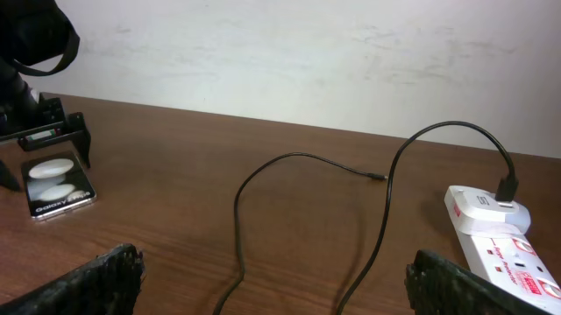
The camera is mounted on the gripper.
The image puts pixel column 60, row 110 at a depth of 0.36 m.
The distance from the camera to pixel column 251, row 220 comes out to 0.36 m.
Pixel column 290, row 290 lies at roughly 0.28 m from the camera.
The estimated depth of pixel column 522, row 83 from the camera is 0.50 m.
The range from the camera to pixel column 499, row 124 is 0.55 m.
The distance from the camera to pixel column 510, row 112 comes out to 0.53 m.
